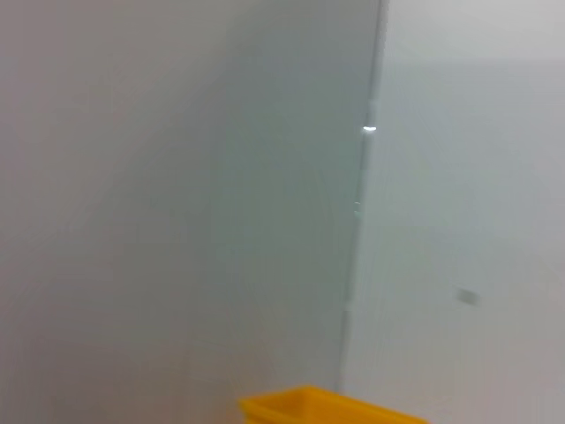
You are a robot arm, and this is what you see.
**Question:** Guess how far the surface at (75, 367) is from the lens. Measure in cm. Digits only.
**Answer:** 49.8

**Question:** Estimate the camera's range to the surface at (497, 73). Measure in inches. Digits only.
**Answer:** 34.5

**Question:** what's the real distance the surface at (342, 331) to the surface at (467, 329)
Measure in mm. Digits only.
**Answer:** 198

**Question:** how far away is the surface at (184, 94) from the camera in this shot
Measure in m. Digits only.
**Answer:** 0.578

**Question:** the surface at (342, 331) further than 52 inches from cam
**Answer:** no

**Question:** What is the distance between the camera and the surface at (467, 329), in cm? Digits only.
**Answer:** 86.8

